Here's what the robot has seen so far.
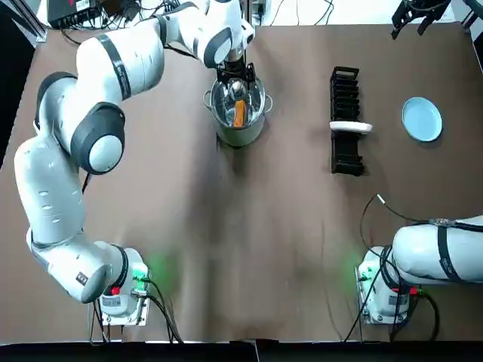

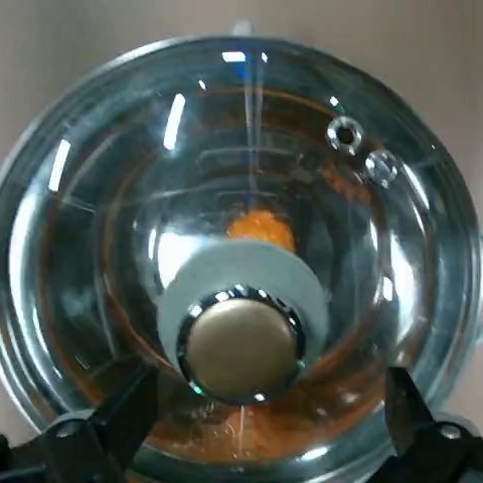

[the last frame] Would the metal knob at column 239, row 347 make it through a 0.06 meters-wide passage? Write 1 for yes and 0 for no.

1

